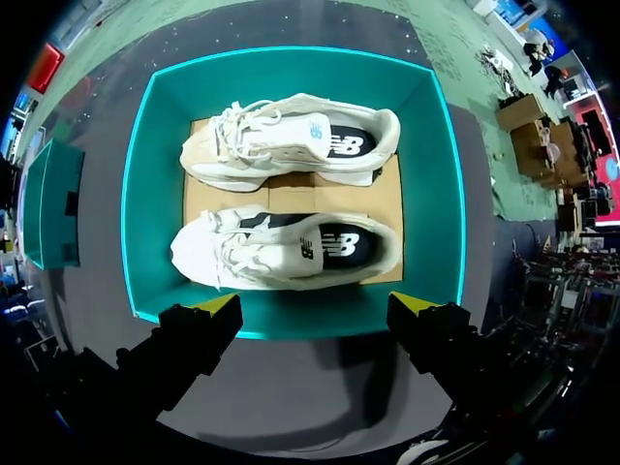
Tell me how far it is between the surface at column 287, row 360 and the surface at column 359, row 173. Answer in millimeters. about 326 mm
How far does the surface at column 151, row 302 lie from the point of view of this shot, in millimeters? about 172 mm
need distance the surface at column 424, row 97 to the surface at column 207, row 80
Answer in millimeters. about 289 mm
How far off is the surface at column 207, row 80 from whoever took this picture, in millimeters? about 195 mm
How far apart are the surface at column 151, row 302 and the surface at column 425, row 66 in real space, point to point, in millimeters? about 685 mm
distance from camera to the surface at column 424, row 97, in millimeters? about 210 mm
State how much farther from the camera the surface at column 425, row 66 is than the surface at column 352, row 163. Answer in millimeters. about 121 mm
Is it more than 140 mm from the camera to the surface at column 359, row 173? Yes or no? yes
